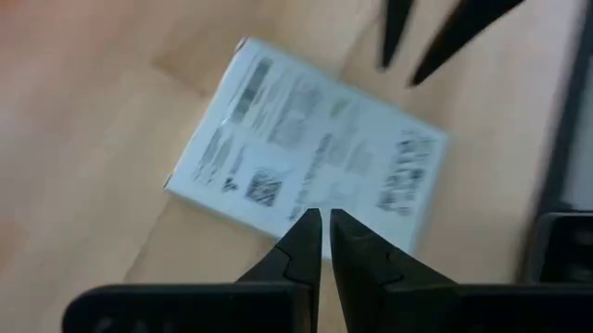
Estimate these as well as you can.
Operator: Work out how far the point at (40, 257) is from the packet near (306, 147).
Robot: ~129 mm
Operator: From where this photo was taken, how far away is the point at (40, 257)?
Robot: Around 128 mm.
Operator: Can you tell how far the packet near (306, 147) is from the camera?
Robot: That's 157 mm.
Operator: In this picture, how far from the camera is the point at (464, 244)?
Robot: 165 mm.
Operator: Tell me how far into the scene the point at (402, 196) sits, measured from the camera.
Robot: Its depth is about 163 mm.
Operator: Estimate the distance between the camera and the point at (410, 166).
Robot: It's about 167 mm away.
